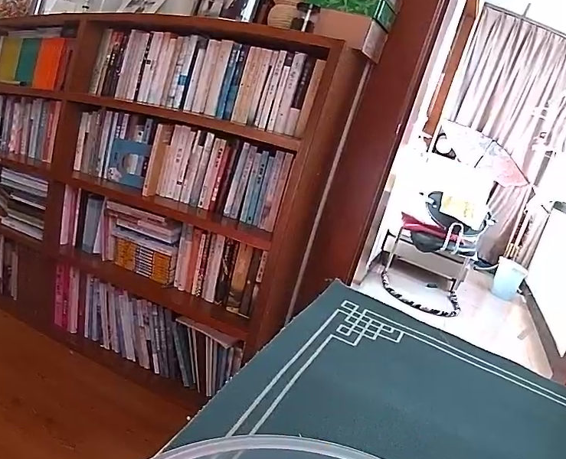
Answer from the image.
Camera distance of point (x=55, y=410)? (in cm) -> around 115.8cm
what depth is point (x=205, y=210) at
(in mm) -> around 1265mm
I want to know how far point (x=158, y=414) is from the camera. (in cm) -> around 126.0cm
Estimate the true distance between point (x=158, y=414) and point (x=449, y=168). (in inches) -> around 134.4in
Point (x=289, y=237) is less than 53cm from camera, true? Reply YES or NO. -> NO
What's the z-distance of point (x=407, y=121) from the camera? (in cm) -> around 121.6cm
